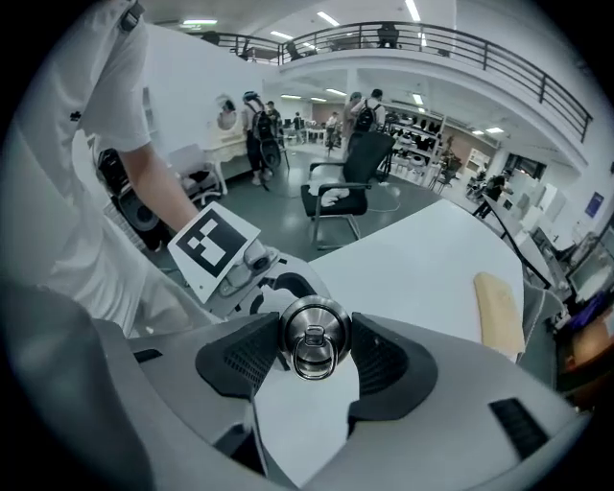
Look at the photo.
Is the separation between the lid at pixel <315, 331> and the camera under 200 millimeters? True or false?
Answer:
True
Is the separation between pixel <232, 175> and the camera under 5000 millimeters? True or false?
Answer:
True
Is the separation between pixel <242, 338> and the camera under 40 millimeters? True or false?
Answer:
False
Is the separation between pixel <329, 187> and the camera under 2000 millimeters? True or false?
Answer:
True
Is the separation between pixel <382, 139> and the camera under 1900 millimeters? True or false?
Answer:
True
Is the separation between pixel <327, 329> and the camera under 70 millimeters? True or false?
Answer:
False
